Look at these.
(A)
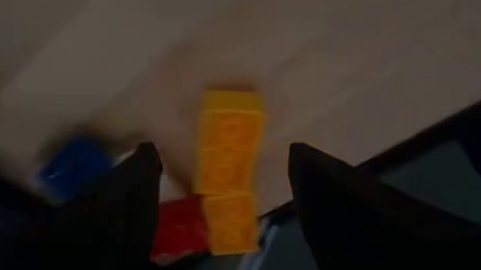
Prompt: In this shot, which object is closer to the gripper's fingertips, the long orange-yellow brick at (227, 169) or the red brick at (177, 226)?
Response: The long orange-yellow brick.

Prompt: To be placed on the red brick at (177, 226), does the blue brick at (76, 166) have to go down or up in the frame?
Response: Down.

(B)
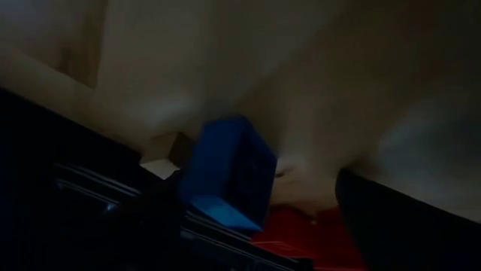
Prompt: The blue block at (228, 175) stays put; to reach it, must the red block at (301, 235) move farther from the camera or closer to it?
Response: Closer.

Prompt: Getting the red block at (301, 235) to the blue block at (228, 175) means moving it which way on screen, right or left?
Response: Left.

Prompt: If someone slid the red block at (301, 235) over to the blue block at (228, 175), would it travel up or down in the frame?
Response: Up.

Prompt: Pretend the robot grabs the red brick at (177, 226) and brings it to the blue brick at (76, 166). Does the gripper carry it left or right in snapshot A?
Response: Left.

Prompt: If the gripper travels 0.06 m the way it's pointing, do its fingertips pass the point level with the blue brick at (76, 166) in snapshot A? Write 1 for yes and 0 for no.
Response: 0

